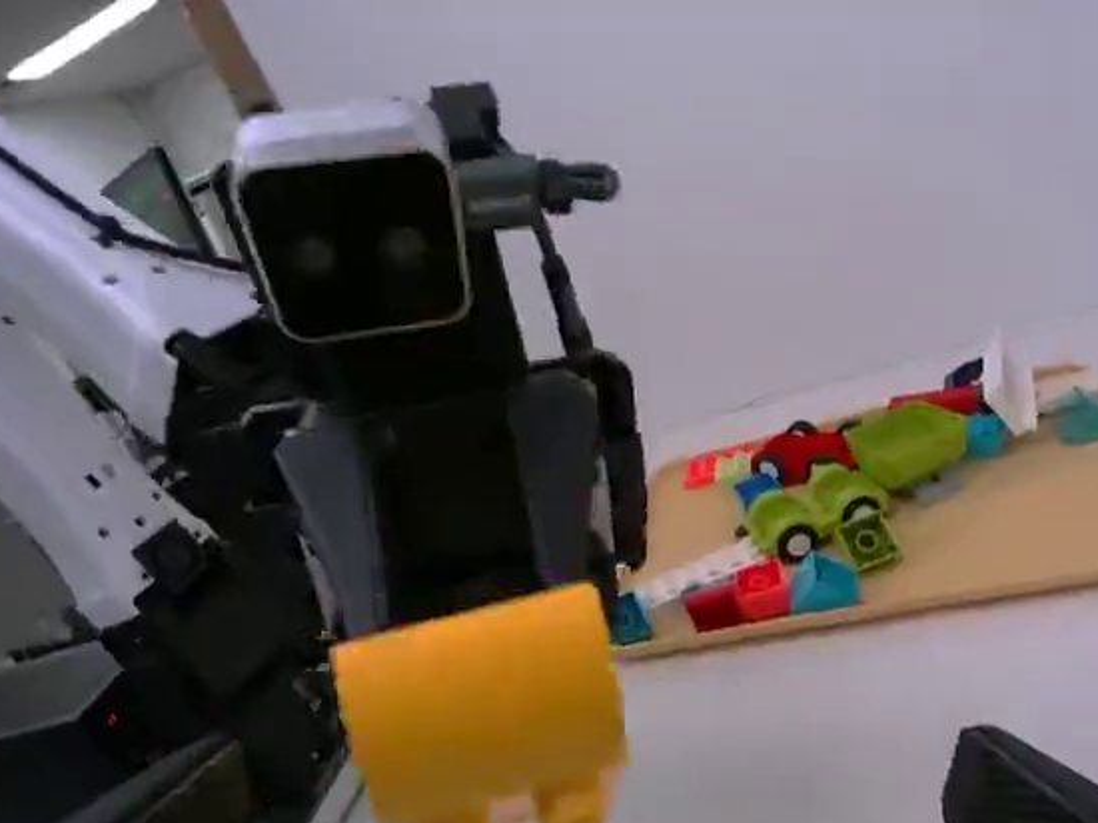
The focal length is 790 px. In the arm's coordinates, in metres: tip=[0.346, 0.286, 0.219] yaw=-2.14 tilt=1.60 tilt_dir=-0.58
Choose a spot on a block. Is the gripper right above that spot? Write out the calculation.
Block: at (484, 704)
Spot straight below the gripper: (601, 775)
Offset right in the image ≈ -0.009 m
Offset up in the image ≈ 0.004 m
Image right, in the arm's axes = (cos(yaw), sin(yaw)) = (cos(-2.14), sin(-2.14)) = (-0.539, -0.842)
Image up, in the arm's axes = (-sin(yaw), cos(yaw)) = (0.842, -0.539)
Move = offset right * image right + offset up * image up = -0.009 * (-0.539, -0.842) + 0.004 * (0.842, -0.539) = (0.008, 0.005) m
Goal = tip + move = (0.346, 0.286) + (0.008, 0.005) = (0.354, 0.291) m
Length of the move = sqrt(0.008^2 + 0.005^2) = 0.009 m
Lined up (within 0.02 m)? 0.009 < 0.02, so yes
